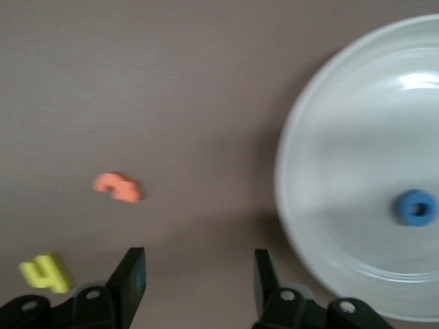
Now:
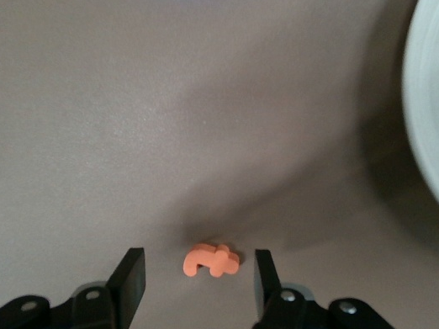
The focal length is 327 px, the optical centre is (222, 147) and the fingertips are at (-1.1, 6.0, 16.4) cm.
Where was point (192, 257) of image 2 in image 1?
[104, 177]
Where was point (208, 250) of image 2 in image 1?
[119, 178]
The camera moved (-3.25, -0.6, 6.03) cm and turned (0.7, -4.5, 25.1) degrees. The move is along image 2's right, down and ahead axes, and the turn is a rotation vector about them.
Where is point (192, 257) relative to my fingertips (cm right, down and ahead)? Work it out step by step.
Same point in image 1: (104, 177)
Lens distortion: small
Corrected for the turn = (104, 177) rotated by (-0.7, 4.5, -25.1) degrees = (155, 221)
Disparity in x = 155 - 192 = -37 px
Pixels from centre = 155 - 222 = -67 px
Depth = (focal length × move right - pixels from centre × move ahead) / disparity = (327 × (-3.25) - (-67) × 6.03) / (-37) = (-1062.75 - (-404.01)) / (-37) = -658.74 / (-37) = 17.8 cm
Right of the camera = (x - centre x) × depth / focal length = (192 - 222) × 17.8 / 327 = -1.6 cm
Down from the camera = (y - centre y) × depth / focal length = (257 - 147) × 17.8 / 327 = 6.0 cm
Offset = (right, down, depth) - fingertips = (-1.6, 6.0, 17.8) - (-1.1, 6.0, 16.4) = (-0.5, 0.0, 1.4) cm
Between the fingers? maybe
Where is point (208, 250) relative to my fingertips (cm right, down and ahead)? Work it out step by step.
Same point in image 1: (119, 178)
Lens distortion: small
Corrected for the turn = (119, 178) rotated by (-0.7, 4.5, -25.1) degrees = (169, 216)
Disparity in x = 169 - 208 = -39 px
Pixels from centre = 169 - 222 = -53 px
Depth = (focal length × move right - pixels from centre × move ahead) / disparity = (327 × (-3.25) - (-53) × 6.03) / (-39) = (-1062.75 - (-319.59)) / (-39) = -743.16 / (-39) = 19.1 cm
Right of the camera = (x - centre x) × depth / focal length = (208 - 222) × 19.1 / 327 = -0.8 cm
Down from the camera = (y - centre y) × depth / focal length = (250 - 147) × 19.1 / 327 = 6.0 cm
Offset = (right, down, depth) - fingertips = (-0.8, 6.0, 19.1) - (-1.1, 6.0, 16.4) = (0.3, 0.0, 2.7) cm
Between the fingers? no
